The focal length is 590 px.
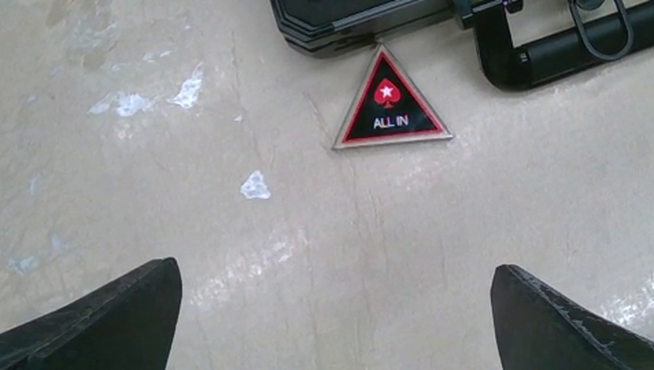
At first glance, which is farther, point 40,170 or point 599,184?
point 40,170

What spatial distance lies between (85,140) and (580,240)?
29.8 centimetres

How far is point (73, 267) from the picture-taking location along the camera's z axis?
1.179 ft

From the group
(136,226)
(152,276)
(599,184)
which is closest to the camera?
(152,276)

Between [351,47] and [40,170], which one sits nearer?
[351,47]

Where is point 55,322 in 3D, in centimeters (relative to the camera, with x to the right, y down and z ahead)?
(-4.6, 2.3, 10.3)

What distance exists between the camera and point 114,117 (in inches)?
14.26

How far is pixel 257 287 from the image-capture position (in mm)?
349

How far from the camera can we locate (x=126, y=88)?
0.363m

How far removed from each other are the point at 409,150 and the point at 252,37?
0.115 meters

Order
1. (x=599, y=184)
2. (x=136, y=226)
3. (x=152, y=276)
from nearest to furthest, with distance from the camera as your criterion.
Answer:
(x=152, y=276), (x=599, y=184), (x=136, y=226)

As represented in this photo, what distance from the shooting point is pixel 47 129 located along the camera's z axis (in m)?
0.366

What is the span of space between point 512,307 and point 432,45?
0.247m

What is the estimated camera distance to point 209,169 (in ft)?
1.165

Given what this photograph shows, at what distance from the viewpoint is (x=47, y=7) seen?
0.370m

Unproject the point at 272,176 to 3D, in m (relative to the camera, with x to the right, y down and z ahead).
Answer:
(-0.032, -0.005, 0.352)

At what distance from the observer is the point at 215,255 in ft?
1.155

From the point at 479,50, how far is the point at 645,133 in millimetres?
113

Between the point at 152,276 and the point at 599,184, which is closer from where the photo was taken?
the point at 152,276

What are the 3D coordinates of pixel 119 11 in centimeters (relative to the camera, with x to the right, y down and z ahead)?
(-12.6, -10.6, 36.6)

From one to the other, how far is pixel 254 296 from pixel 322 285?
4.1 centimetres

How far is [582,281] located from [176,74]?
10.55 inches

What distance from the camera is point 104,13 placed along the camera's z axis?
366mm
